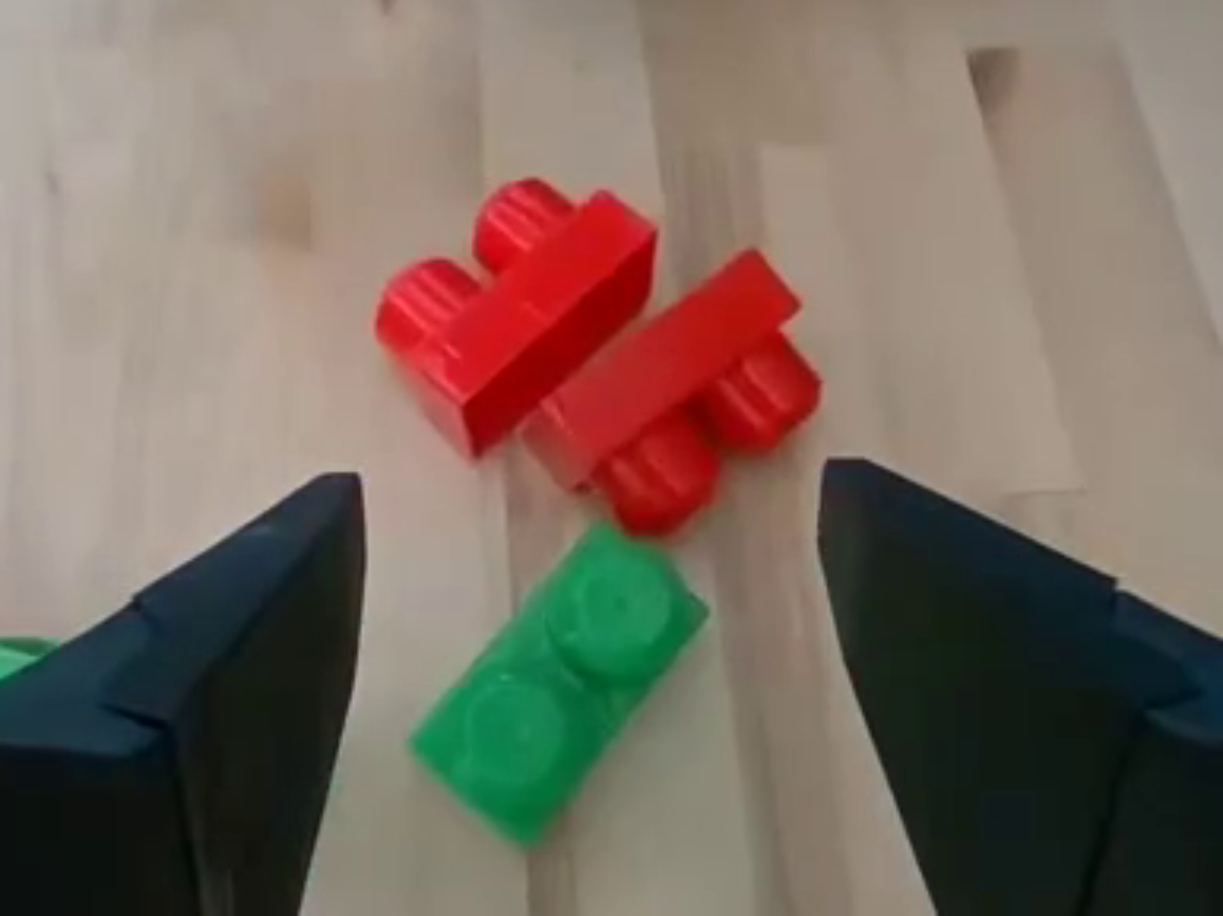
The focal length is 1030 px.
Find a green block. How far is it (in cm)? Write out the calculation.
Location: (518, 730)
Endpoints: (463, 800), (664, 555)
Apparent span = sqrt((664 - 463)^2 + (800 - 555)^2) = 317 px
Physical span: about 6.0 cm
Distance from the camera = focal length * physical span / apparent span = 1030 * 6.0 / 317 = 19.5 cm
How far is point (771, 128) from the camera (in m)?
0.286
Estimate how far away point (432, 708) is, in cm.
22.6
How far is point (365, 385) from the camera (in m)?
0.255
